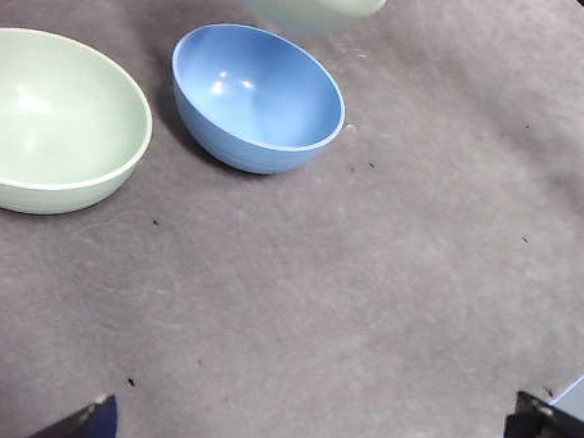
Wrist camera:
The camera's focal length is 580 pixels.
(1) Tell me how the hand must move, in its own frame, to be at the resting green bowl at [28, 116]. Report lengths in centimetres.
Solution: 19.6 cm to the left, then 4.7 cm up, then 30.5 cm forward
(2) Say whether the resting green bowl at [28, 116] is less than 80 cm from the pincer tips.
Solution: yes
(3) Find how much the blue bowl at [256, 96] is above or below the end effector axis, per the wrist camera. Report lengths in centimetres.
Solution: 5.7 cm up
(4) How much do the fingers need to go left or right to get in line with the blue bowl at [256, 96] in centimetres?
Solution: 5.0 cm to the left
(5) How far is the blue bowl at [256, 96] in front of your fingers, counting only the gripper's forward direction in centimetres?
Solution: 41.3 cm
